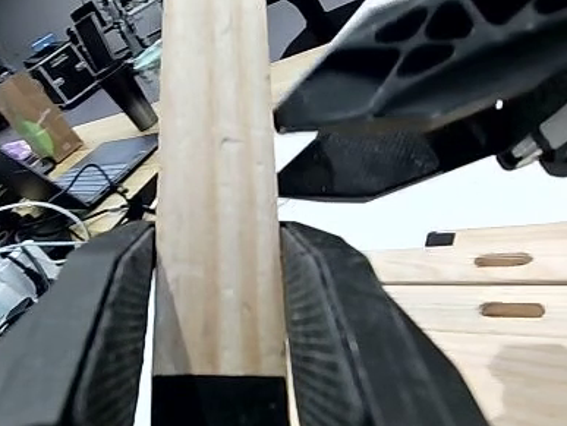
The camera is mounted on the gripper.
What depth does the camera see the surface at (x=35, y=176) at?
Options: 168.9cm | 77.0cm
77.0cm
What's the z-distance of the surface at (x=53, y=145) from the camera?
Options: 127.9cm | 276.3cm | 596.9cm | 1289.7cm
127.9cm
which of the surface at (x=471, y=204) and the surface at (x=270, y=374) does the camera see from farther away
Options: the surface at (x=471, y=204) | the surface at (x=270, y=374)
the surface at (x=471, y=204)
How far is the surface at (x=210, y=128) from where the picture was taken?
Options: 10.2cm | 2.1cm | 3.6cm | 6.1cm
10.2cm
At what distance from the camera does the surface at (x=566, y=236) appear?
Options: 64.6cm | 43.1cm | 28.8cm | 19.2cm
28.8cm
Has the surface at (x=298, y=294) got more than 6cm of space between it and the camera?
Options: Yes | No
Yes
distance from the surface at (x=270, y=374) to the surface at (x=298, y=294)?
1.8cm
